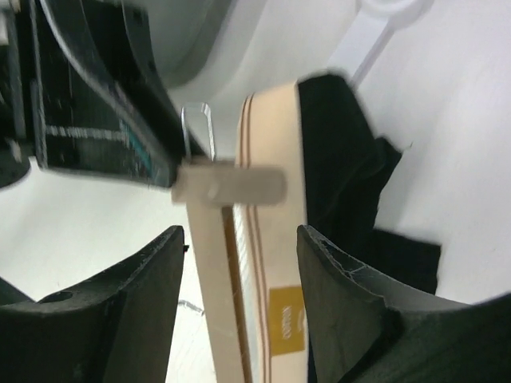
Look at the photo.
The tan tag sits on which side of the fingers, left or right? Right.
